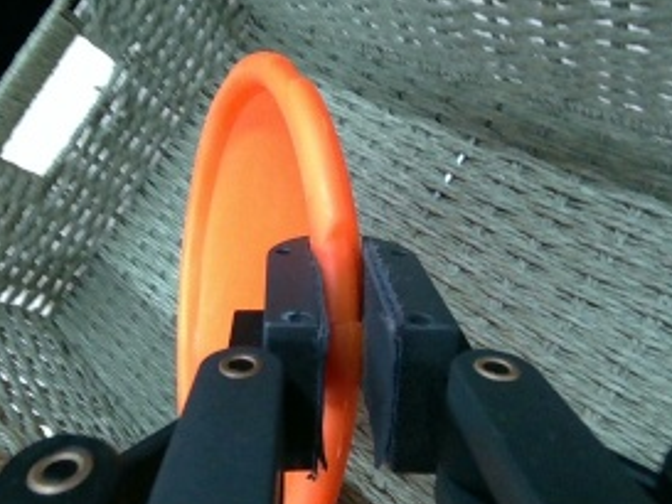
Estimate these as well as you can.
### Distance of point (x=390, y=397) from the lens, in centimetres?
7.8 cm

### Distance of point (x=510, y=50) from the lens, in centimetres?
23.3 cm

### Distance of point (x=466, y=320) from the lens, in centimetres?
24.0 cm

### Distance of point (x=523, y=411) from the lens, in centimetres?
6.3 cm

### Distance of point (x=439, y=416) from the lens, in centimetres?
7.8 cm

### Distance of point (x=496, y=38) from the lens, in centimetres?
23.2 cm

